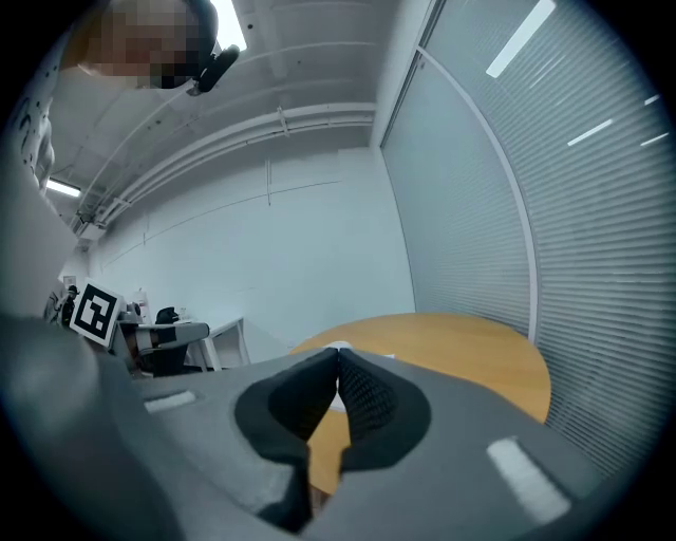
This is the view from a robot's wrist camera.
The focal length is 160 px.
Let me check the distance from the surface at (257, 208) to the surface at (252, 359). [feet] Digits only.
6.1

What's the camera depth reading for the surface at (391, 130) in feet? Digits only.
3.9

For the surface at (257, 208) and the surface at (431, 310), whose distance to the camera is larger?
surface at (257, 208)

